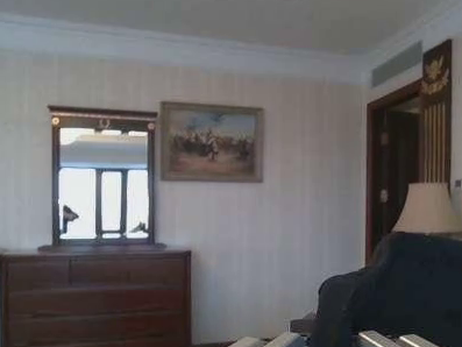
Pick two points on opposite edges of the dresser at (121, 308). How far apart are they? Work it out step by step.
True size ~ 114.8 cm
Endpoints: (1, 310), (191, 308)
Size in pixels = sqrt((191 - 1)**2 + (310 - 308)**2) = 190 px
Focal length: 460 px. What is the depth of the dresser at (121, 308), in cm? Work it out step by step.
Depth = focal length * true size / size in pixels = 460 * 114.8 / 190 = 277.9 cm
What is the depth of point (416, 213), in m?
2.693
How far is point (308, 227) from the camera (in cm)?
389.9
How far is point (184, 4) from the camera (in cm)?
294.6
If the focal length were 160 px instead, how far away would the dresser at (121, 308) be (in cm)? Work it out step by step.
Depth = focal length * true size / size in pixels = 160 * 114.8 / 190 = 96.7 cm
